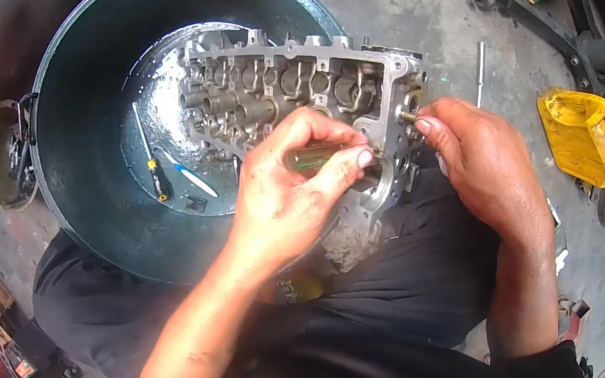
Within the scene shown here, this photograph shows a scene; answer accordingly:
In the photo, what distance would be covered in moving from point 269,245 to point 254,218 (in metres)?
0.02

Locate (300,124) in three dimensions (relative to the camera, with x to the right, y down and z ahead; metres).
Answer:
(-0.001, -0.044, 0.201)

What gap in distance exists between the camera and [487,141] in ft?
0.62

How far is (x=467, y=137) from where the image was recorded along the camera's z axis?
7.87 inches

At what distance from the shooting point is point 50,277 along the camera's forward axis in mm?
305

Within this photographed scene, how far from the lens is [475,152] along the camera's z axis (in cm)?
19.2

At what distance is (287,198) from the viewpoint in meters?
0.20

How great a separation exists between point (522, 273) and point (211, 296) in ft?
0.86

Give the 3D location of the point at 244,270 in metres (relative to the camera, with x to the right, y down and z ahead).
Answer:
(-0.042, 0.059, 0.209)

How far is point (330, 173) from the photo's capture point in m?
0.21

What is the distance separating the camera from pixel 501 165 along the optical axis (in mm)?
184

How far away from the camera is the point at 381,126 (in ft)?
0.84

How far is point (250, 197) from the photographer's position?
0.656ft

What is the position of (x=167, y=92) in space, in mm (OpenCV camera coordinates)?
(-297, -226, 604)
